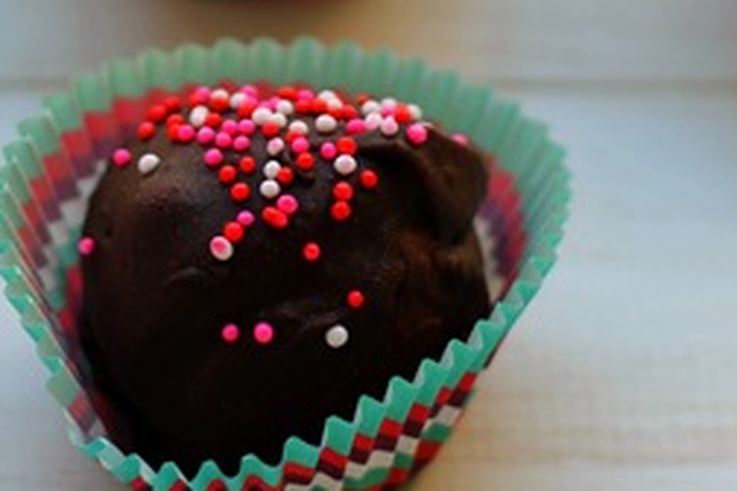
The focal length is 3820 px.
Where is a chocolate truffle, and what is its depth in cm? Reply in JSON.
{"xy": [273, 264], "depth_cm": 29.6}
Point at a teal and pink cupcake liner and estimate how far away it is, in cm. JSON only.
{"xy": [375, 422], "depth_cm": 29.4}
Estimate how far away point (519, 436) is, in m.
0.315
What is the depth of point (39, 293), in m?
0.309
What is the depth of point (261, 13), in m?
0.352
